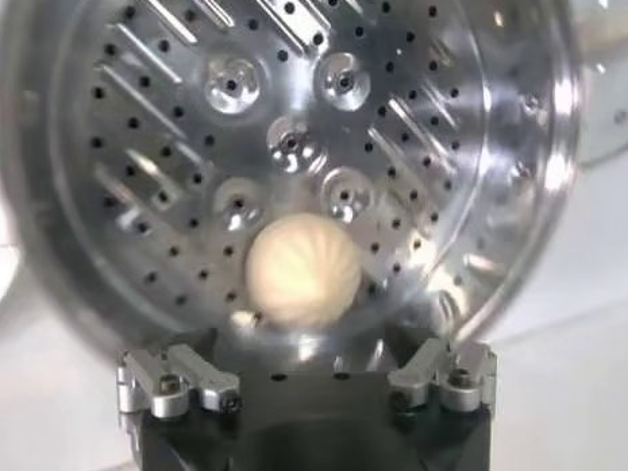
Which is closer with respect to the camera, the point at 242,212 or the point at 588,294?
the point at 242,212

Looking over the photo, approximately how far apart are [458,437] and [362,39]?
0.784ft

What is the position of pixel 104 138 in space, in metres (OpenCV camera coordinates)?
(-0.125, -0.058, 0.257)

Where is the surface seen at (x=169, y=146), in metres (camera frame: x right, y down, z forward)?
(-0.089, -0.055, 0.270)

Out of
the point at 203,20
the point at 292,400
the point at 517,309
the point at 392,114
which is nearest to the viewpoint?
the point at 292,400

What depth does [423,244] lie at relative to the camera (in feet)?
1.10

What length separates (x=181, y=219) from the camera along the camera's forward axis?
283mm

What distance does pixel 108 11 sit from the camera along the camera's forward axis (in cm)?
23.8

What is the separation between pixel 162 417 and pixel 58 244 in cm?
13.1

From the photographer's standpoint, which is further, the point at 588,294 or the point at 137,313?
the point at 588,294

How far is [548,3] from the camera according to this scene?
9.73 inches

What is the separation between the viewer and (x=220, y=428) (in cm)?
13.6

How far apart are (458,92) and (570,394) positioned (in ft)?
1.50

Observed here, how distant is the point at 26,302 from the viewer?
0.40 m

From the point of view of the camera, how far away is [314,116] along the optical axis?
0.29 metres

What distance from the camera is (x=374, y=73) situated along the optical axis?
0.967ft

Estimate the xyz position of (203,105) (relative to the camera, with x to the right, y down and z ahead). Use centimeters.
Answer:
(-6.8, -7.9, 27.0)

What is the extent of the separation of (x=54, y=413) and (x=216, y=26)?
407mm

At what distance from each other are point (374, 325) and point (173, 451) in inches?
8.36

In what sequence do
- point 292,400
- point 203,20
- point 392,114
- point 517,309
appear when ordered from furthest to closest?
point 517,309 > point 392,114 > point 203,20 > point 292,400

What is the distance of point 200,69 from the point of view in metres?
0.26

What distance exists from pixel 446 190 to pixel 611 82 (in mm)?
327

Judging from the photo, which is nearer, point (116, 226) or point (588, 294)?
point (116, 226)
